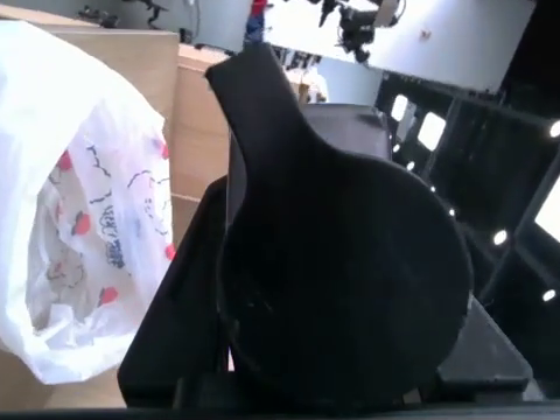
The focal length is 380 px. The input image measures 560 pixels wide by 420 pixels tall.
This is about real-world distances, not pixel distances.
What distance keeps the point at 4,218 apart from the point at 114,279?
0.228m

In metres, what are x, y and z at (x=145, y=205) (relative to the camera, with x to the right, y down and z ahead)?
(-0.147, -0.005, 0.409)

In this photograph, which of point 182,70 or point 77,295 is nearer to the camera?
point 77,295

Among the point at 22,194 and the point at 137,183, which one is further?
the point at 137,183

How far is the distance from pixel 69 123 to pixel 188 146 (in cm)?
52.4

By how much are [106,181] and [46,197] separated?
62 millimetres

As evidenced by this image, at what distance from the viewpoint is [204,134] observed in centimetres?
76.6

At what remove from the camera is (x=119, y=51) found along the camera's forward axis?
0.445 m

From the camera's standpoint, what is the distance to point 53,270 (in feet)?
1.363

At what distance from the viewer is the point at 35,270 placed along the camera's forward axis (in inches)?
15.08

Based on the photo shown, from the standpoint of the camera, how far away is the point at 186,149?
774mm

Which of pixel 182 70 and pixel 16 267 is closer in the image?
pixel 16 267

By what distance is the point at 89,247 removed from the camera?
1.498 feet

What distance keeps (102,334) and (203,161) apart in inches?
17.25

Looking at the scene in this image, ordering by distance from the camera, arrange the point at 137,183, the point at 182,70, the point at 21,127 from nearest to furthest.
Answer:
the point at 21,127 < the point at 137,183 < the point at 182,70

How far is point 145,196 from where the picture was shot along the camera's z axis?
0.402 m

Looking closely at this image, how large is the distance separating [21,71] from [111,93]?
2.72 inches

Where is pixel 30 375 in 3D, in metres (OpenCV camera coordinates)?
(-0.309, 0.205, 0.455)

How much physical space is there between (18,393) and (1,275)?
0.817ft

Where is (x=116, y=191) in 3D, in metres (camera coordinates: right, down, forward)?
(-0.180, -0.020, 0.410)

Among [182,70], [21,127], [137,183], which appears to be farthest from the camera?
[182,70]

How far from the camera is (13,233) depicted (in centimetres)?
26.6

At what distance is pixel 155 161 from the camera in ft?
1.239
